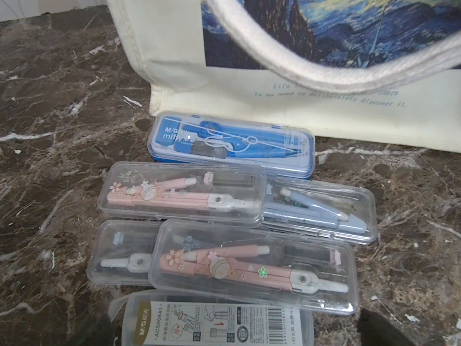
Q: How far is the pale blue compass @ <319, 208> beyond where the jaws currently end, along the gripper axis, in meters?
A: 0.119 m
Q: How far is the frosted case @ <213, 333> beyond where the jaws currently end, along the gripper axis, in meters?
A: 0.041 m
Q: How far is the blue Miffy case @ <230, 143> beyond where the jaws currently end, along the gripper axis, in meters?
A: 0.166 m
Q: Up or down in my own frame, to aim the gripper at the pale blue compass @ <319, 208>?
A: down
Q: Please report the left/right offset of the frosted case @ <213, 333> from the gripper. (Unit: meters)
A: left 0.014 m
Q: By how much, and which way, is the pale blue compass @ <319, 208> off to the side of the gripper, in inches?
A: right 2.9 in
